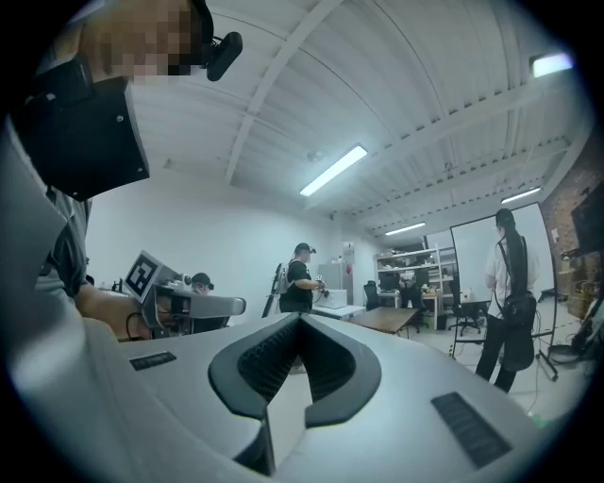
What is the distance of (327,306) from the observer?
2692mm

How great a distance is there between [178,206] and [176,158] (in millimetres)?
1225

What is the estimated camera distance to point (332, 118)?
1875mm

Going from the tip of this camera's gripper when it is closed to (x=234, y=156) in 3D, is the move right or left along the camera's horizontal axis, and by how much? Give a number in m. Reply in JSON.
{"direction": "left", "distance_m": 1.202}

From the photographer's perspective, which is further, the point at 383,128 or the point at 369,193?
the point at 369,193

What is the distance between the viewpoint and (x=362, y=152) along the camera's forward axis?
185.2 cm

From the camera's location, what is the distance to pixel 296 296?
79.36 inches

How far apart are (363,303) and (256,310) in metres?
3.915

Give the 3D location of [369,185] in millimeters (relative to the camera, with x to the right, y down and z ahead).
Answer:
(1881, -1390, 3483)

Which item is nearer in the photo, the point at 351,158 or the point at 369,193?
the point at 351,158

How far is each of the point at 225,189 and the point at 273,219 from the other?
1.417 m

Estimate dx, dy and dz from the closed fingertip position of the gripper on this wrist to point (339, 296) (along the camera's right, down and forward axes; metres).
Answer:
(0.815, 1.144, 2.597)

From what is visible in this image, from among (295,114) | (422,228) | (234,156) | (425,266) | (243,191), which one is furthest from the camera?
(422,228)

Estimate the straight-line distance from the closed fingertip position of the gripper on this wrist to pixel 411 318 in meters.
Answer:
2.552

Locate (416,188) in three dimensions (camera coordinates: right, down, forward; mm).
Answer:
(3322, -1389, 3262)

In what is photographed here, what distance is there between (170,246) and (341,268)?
384.4 cm

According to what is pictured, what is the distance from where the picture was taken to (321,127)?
2061 millimetres

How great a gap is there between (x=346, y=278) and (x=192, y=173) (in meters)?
4.639

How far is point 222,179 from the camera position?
3129mm

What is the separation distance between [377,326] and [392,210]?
4618mm

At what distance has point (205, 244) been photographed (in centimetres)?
265.3

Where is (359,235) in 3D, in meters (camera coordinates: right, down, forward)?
(2.362, -0.076, 5.391)

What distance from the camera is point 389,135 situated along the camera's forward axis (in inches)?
78.41

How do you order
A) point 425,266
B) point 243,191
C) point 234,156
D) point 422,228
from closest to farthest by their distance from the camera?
point 234,156 → point 243,191 → point 425,266 → point 422,228

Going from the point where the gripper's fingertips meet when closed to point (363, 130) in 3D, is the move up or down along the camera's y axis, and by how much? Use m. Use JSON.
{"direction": "up", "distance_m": 1.893}

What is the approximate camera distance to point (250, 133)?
2168 mm

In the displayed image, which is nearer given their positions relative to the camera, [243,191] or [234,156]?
[234,156]
